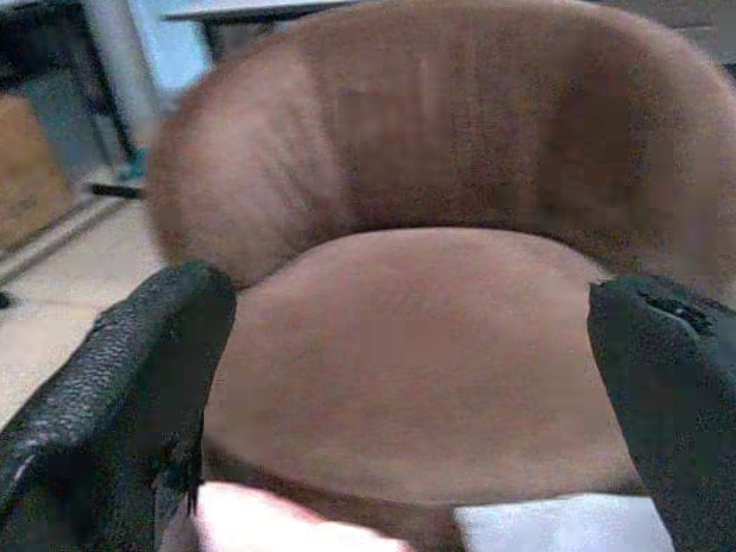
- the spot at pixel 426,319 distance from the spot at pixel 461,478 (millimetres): 214
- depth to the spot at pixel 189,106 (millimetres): 851
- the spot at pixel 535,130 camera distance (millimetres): 864
